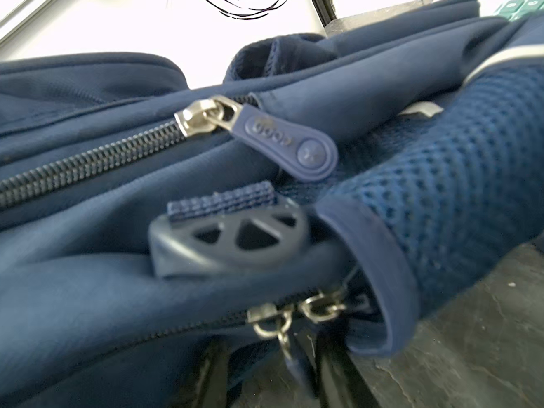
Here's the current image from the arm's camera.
* **depth of the surface at (275, 112):** 92 mm
* **depth of the surface at (194, 107):** 89 mm
* **depth of the surface at (476, 406):** 134 mm
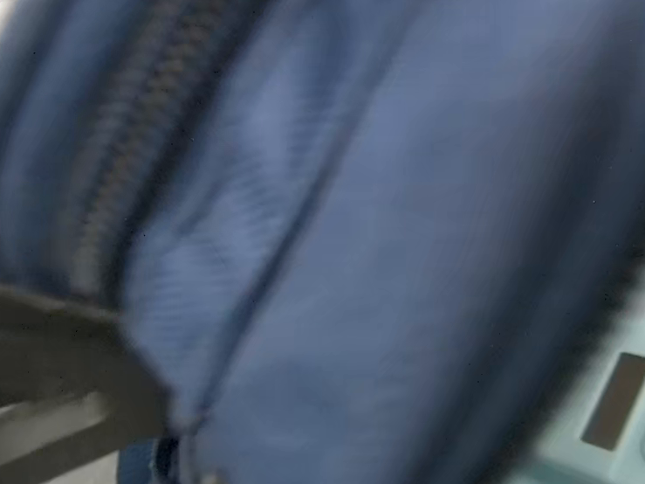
* **depth of the surface at (199, 97):** 65 mm
* **depth of the surface at (47, 405):** 94 mm
* **depth of the surface at (141, 110):** 66 mm
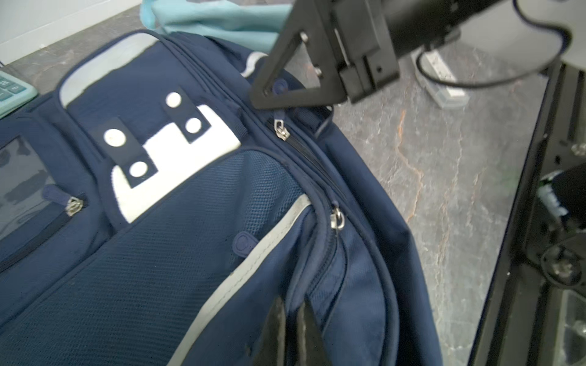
* **depth of the zip slider located at (281, 130):** 176 mm
* **depth of the surface at (109, 341):** 130 mm
* **depth of the bag located at (190, 237):** 155 mm
